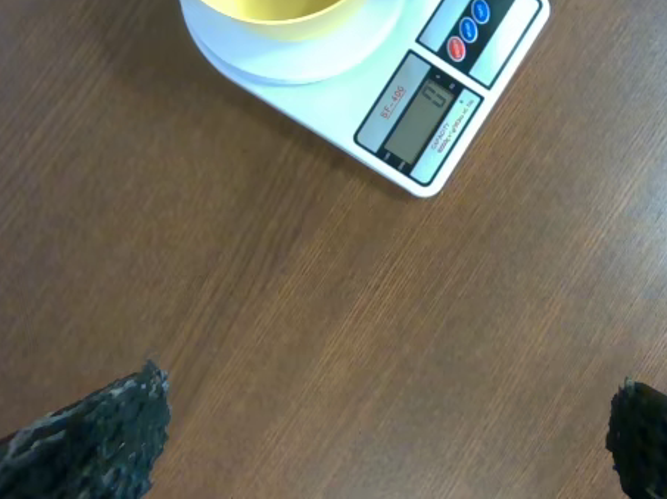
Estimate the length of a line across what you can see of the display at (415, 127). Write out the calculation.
Real size ≈ 5.1 cm
Edges: (396, 157), (441, 88)
Size in the image = √((441 − 396)² + (157 − 88)²) = 82 px
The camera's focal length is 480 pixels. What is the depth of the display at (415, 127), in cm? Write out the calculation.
Distance = focal length × real size ÷ size in the image = 480 × 5.1 ÷ 82 = 29.9 cm
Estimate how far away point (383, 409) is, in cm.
30.0
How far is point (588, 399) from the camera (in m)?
0.297
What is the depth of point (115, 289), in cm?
31.2
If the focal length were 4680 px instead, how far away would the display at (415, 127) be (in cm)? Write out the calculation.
Distance = focal length × real size ÷ size in the image = 4680 × 5.1 ÷ 82 = 291.1 cm
